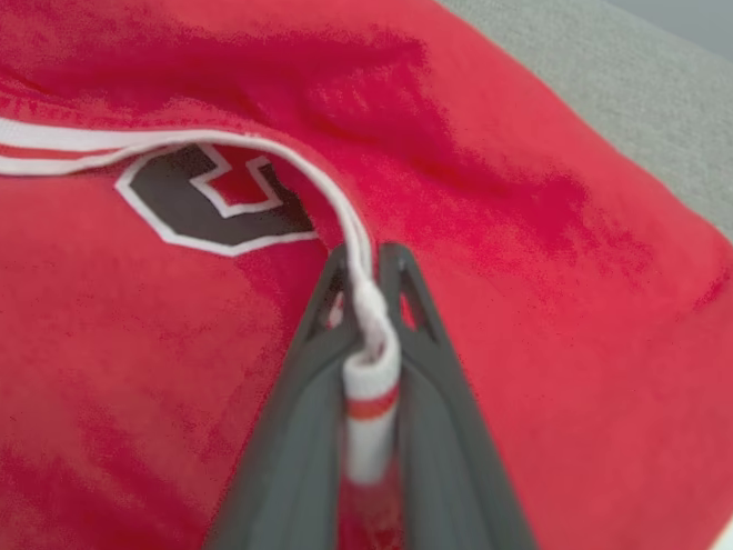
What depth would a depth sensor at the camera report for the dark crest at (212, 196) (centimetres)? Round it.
13 centimetres

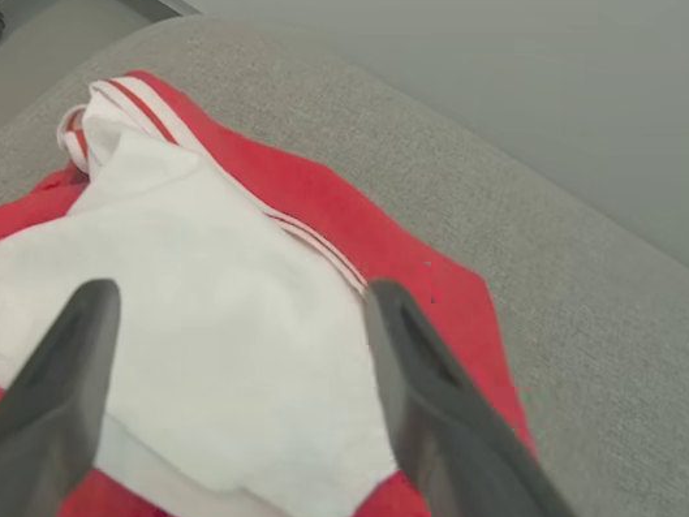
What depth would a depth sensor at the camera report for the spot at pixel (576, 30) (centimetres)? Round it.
59 centimetres

